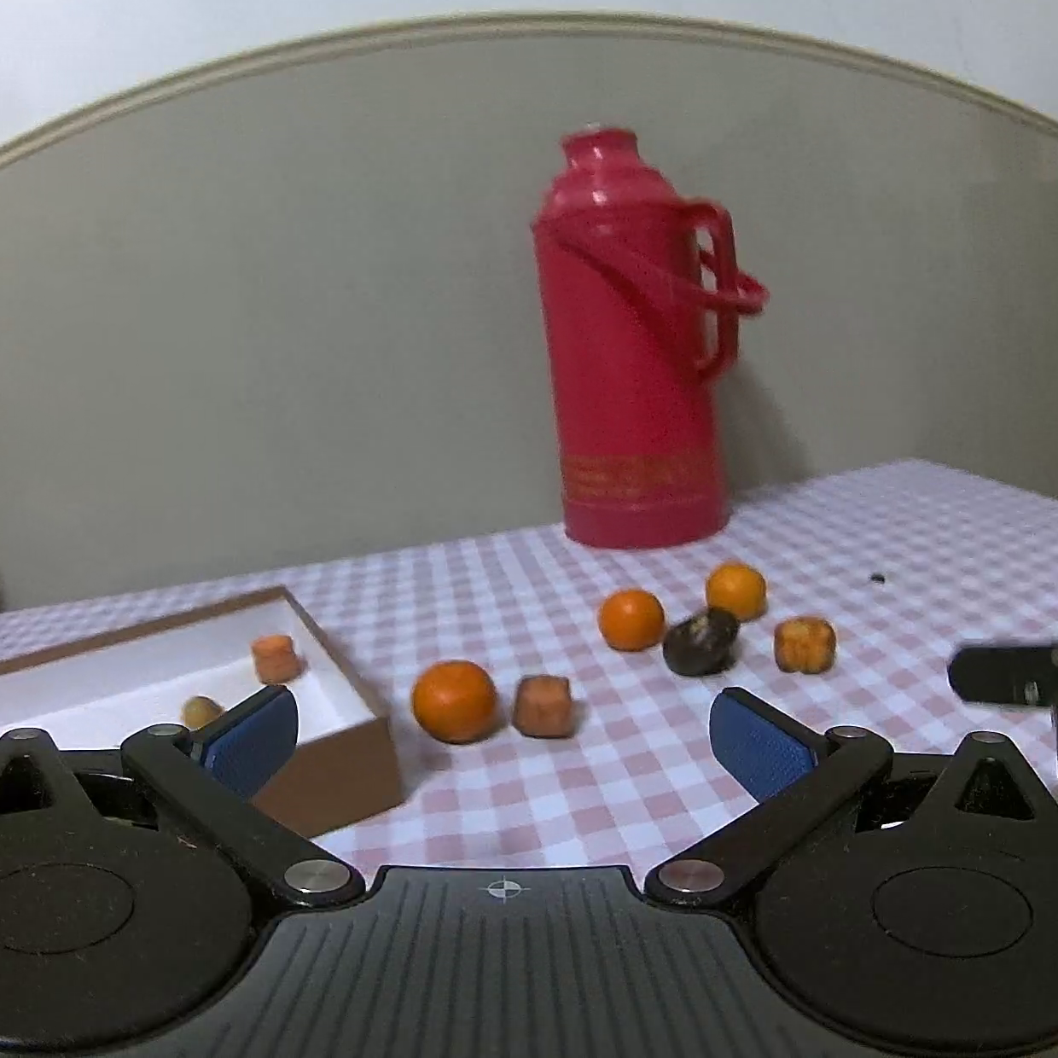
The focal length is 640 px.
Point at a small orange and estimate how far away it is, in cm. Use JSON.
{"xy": [630, 620], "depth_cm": 35.4}
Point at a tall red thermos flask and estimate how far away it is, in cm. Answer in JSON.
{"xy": [635, 347], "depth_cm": 48.0}
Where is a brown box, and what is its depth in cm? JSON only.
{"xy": [119, 682], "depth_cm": 36.4}
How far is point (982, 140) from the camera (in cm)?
60.0
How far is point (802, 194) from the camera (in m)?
0.605
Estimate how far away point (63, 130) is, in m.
0.484
